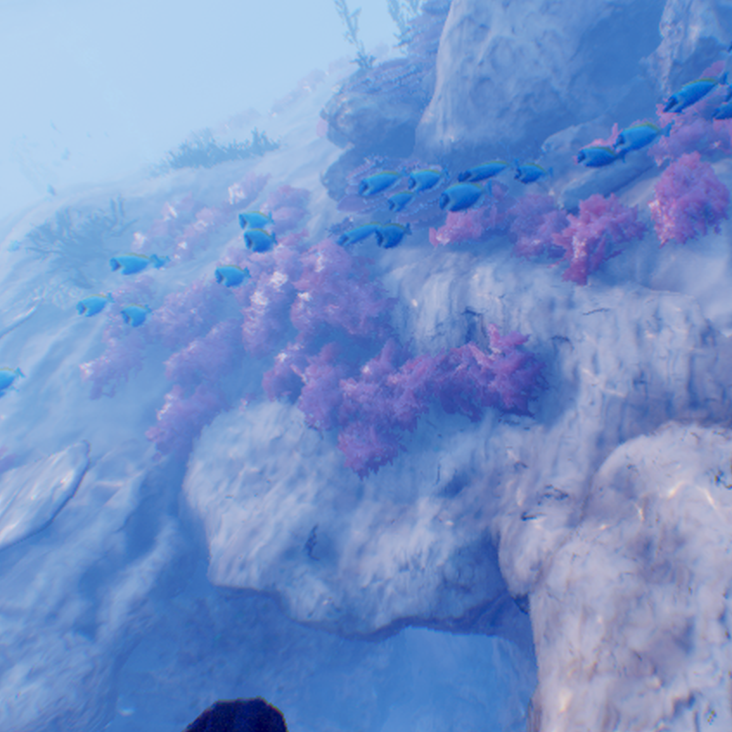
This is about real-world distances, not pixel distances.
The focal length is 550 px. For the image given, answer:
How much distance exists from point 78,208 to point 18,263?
240 cm

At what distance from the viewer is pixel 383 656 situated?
13.5 metres

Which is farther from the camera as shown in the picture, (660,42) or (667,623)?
(660,42)

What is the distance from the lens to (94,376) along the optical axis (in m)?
13.8

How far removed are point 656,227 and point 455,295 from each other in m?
3.55

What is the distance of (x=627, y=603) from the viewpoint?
17.2ft

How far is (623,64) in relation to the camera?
425 inches

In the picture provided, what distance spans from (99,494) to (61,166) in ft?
98.7

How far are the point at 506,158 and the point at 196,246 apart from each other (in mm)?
9690

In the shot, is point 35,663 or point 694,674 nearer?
point 694,674

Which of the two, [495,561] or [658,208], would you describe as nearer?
[658,208]

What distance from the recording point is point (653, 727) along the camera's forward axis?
4.32 meters

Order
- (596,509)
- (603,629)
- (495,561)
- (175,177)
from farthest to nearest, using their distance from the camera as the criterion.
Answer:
(175,177) → (495,561) → (596,509) → (603,629)

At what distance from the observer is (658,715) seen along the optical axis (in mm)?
4343

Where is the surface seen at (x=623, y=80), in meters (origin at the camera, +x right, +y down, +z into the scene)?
(5.63, -6.25, 10.87)

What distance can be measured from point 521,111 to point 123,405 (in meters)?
11.0

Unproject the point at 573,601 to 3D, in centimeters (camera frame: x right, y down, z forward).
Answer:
(215, 237, 570)

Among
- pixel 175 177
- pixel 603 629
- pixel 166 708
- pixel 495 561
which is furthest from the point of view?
pixel 175 177

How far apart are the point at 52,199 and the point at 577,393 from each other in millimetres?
26697

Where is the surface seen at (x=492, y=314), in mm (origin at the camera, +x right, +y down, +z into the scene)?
(2209, -925, 9295)

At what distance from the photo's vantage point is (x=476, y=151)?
444 inches

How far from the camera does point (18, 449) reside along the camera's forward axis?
1361 cm

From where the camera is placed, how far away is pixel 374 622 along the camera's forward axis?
332 inches
